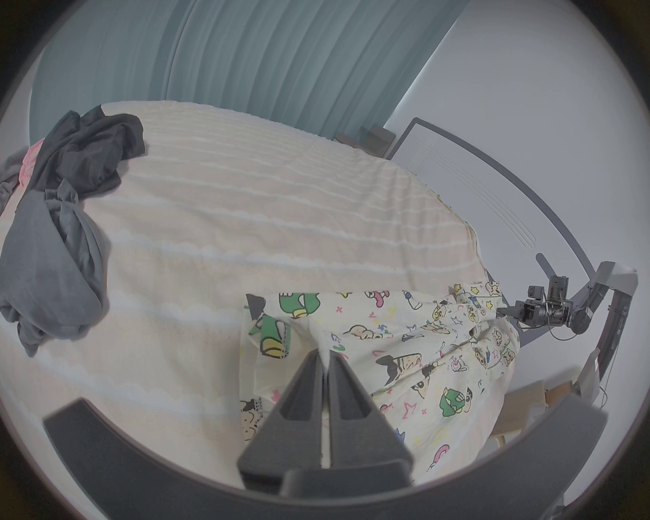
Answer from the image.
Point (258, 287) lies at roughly 18.1 centimetres from the camera.
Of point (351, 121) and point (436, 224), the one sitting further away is point (351, 121).
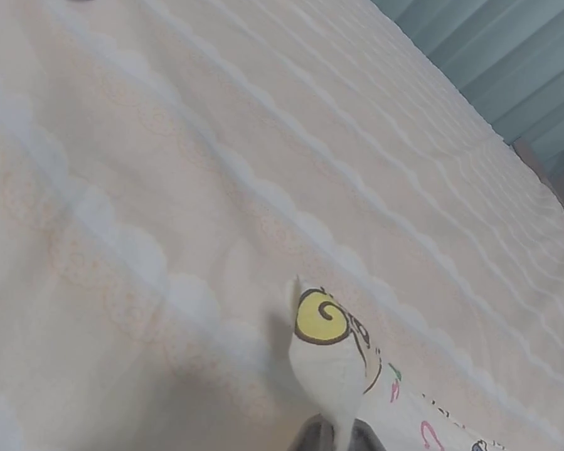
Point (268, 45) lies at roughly 28.5 centimetres from the camera.
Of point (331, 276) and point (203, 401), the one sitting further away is point (331, 276).
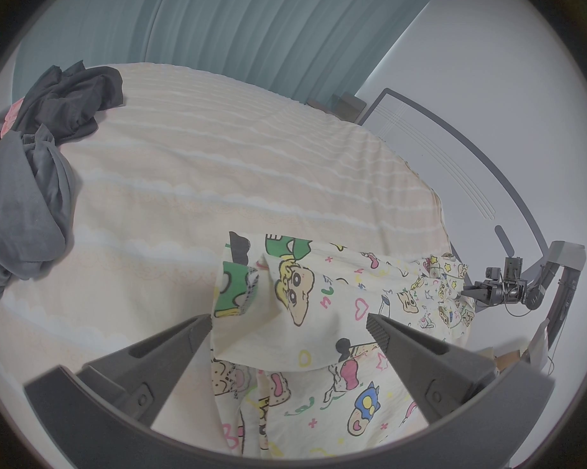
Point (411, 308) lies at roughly 19.6 centimetres from the camera.
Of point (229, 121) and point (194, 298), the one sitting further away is point (229, 121).
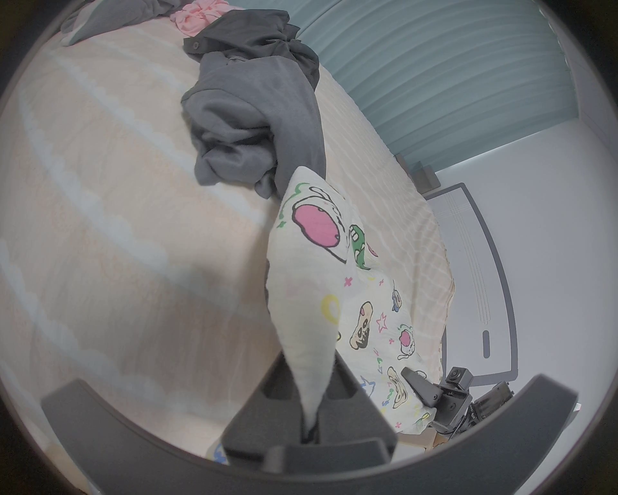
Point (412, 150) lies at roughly 131.1 centimetres from the camera.
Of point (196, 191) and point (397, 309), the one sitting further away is point (397, 309).
